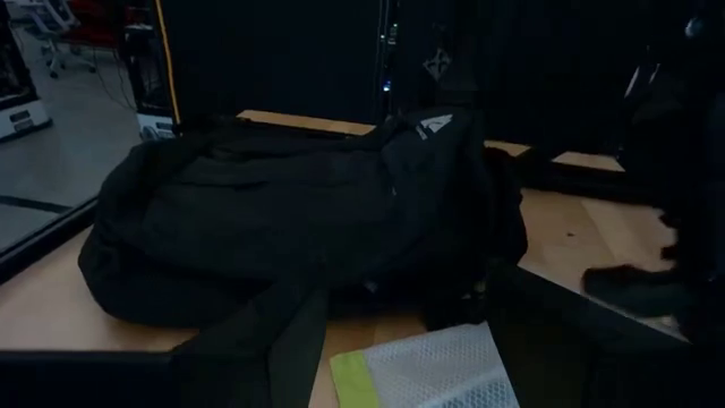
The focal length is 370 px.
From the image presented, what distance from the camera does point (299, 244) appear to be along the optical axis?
0.314 meters

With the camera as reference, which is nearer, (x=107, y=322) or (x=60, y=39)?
(x=107, y=322)

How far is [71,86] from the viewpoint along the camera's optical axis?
12.075 ft

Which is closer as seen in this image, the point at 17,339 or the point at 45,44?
the point at 17,339

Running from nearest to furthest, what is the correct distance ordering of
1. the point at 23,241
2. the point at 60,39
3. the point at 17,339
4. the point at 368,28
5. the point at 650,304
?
the point at 650,304
the point at 17,339
the point at 23,241
the point at 368,28
the point at 60,39

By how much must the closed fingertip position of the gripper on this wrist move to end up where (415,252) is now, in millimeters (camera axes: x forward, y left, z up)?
(205, -33, -19)

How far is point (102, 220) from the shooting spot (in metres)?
0.307

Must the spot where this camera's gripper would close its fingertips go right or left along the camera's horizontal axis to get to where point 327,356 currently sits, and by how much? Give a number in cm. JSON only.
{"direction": "left", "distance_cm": 4.0}

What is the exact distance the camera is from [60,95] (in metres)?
3.452

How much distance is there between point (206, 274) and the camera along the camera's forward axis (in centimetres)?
29.0

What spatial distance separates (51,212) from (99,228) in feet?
7.186

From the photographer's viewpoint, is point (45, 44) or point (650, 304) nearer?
point (650, 304)

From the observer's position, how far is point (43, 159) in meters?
2.448

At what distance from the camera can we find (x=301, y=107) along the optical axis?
4.541ft

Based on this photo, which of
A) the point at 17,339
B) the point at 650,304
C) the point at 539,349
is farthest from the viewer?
the point at 17,339

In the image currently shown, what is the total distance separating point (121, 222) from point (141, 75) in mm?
2869

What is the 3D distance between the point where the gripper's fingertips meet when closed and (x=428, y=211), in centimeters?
21.6

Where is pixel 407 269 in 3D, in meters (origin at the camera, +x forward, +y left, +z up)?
(0.314, -0.036, -0.053)

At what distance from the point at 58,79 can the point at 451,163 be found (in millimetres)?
5012

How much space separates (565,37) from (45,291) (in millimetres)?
1003

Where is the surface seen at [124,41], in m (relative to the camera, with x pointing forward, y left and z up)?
(2.505, 1.666, 1.147)

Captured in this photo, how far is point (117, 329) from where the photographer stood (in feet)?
0.999

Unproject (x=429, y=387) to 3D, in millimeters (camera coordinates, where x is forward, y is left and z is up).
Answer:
(278, -49, -137)

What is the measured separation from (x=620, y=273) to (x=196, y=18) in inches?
57.62

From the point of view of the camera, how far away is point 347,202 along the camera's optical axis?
1.174ft

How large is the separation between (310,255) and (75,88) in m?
4.588

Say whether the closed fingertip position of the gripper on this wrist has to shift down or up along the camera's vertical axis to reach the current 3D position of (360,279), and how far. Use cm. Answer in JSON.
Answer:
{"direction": "down", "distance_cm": 4.0}
